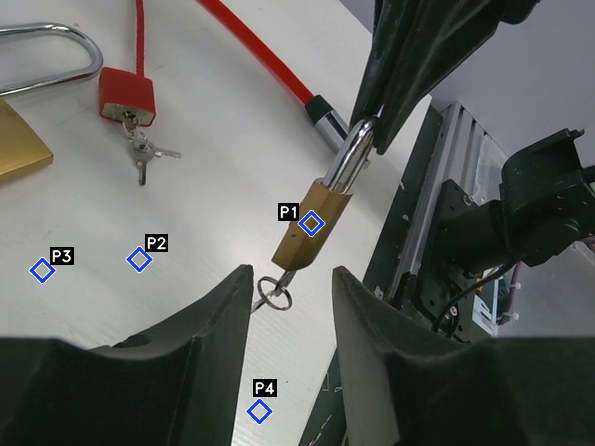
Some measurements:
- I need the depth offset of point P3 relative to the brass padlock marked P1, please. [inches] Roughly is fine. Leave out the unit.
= 3
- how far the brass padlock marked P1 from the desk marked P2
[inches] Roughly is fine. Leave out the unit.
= 6
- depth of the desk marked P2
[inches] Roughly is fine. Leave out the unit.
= 9
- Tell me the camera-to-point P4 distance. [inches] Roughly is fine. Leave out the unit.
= 9
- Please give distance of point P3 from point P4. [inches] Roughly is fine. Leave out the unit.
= 6
